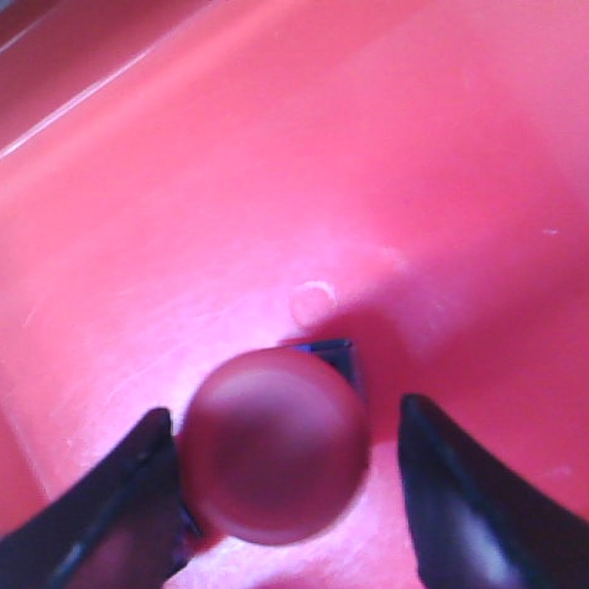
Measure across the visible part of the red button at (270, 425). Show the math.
Actual size: about 3.6 cm
Opposite edges: (260, 351), (288, 543)
Size in the image = sqrt((288 - 260)^2 + (543 - 351)^2) = 194 px
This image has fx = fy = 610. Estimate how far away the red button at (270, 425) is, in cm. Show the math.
Depth = focal length * actual size / size in the image = 610 * 3.6 / 194 = 11.3 cm
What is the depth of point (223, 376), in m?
0.12
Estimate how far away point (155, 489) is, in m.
0.10
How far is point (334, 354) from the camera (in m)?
0.17
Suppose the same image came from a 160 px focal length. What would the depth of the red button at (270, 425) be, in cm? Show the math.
Depth = focal length * actual size / size in the image = 160 * 3.6 / 194 = 3.0 cm
